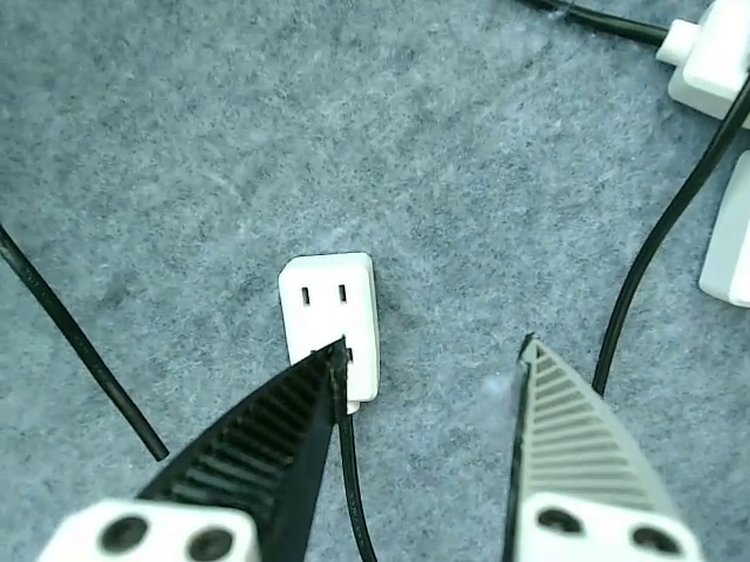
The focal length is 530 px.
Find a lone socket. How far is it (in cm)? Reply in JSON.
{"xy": [331, 316], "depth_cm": 17.2}
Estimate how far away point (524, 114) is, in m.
0.172
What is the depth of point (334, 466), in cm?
21.0
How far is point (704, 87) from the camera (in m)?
0.155
